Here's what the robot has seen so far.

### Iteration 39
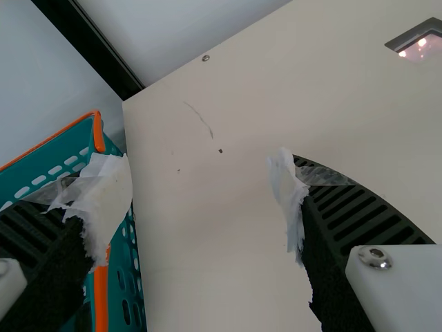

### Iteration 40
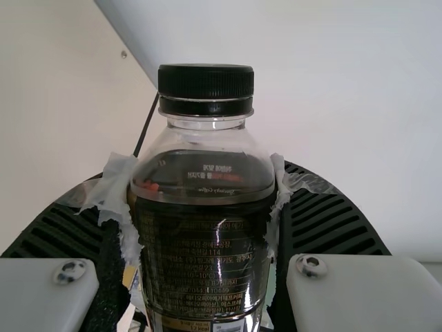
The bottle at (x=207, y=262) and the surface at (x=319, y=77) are 52.8 cm apart.
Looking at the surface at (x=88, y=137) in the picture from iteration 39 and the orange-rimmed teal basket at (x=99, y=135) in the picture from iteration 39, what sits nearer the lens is the orange-rimmed teal basket at (x=99, y=135) in the picture from iteration 39.
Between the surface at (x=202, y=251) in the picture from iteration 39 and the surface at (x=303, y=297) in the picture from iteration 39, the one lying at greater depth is the surface at (x=202, y=251) in the picture from iteration 39.
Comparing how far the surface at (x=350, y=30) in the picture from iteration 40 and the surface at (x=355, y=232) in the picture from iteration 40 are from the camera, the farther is the surface at (x=350, y=30) in the picture from iteration 40.
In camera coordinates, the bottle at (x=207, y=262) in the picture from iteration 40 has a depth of 9.2 cm.
